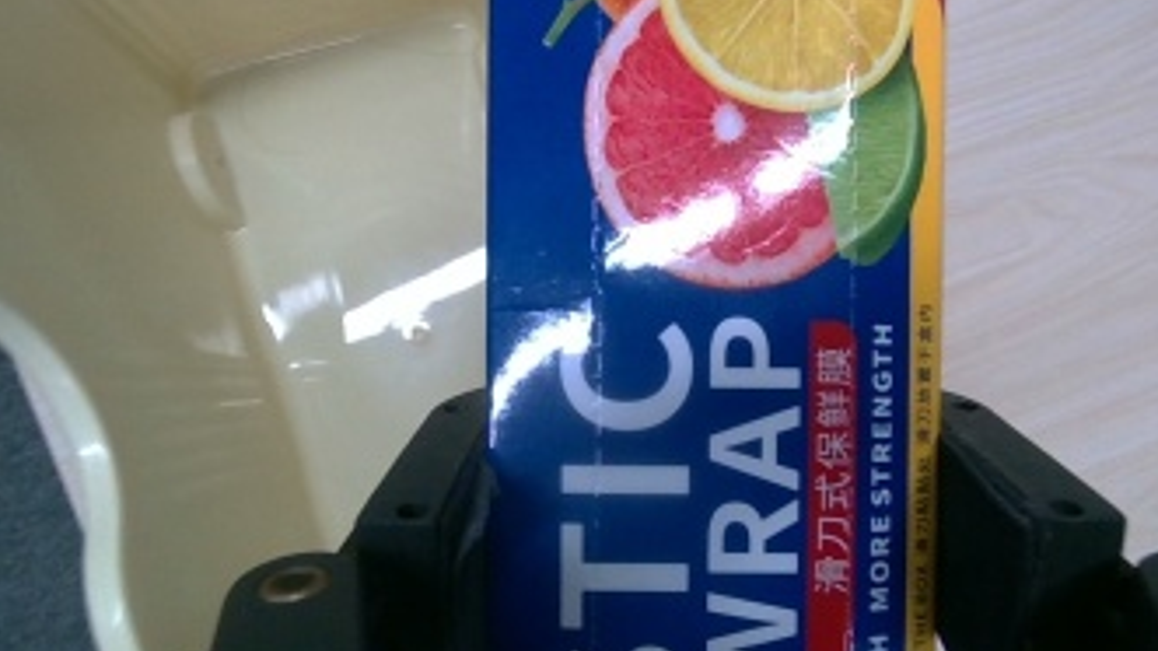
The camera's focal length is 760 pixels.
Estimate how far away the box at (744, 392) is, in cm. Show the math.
True span ≈ 5.0 cm
Edge pixels: (491, 392), (935, 392)
Apparent span = 935 - 491 = 444 px
Distance from the camera = focal length * true span / apparent span = 760 * 5.0 / 444 = 8.6 cm
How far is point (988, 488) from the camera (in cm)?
7.7
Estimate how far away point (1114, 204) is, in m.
0.406
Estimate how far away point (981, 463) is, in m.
0.081
